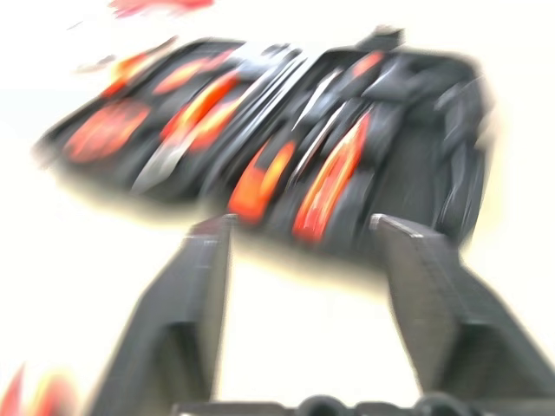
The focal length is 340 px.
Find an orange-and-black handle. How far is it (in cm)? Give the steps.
Location: (321, 199)
Edge pixels: (321, 168), (348, 181)
Size in the image = sqrt((348 - 321)^2 + (181 - 168)^2) = 30 px
Actual size: about 1.8 cm
Depth = focal length * actual size / size in the image = 340 * 1.8 / 30 = 20.4 cm
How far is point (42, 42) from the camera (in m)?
0.476
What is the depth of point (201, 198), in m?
0.203
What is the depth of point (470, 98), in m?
0.234
